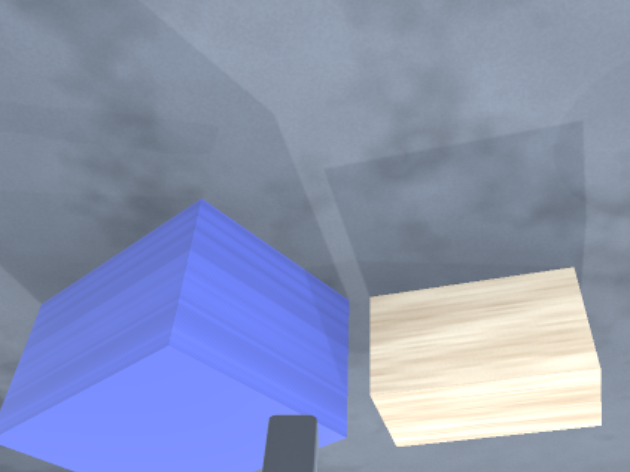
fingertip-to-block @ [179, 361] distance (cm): 8
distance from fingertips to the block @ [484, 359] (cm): 6
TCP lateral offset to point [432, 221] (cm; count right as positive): -2
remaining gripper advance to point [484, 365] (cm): 5
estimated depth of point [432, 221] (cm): 18
